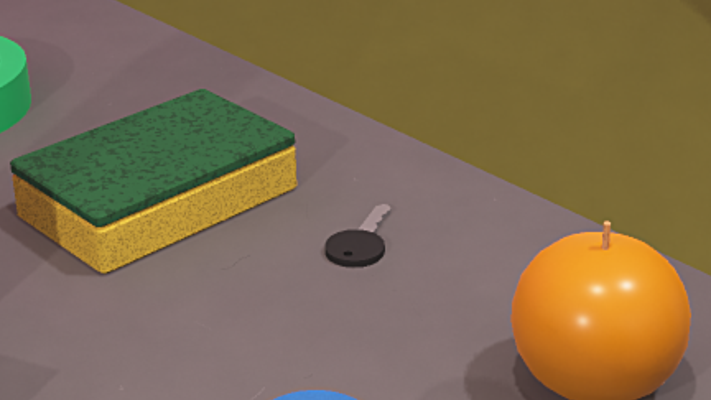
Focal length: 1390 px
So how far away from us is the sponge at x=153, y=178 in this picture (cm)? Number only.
60
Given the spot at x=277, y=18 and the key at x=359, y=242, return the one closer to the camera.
key at x=359, y=242
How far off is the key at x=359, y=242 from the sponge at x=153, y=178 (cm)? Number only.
9
